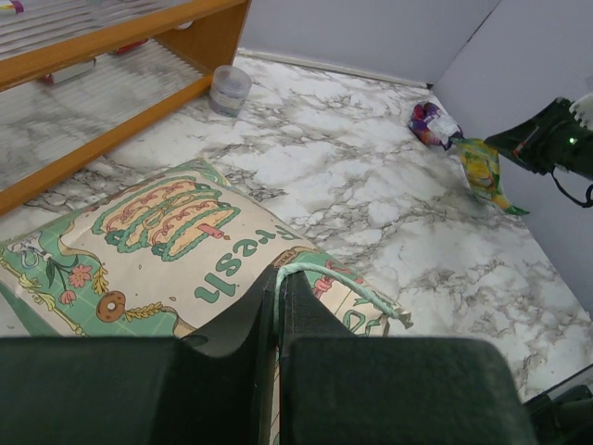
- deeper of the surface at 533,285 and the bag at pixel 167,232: the surface at 533,285
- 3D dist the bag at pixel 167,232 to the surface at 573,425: 0.577 metres
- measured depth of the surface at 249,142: 0.567 metres
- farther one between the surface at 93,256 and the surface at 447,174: the surface at 447,174
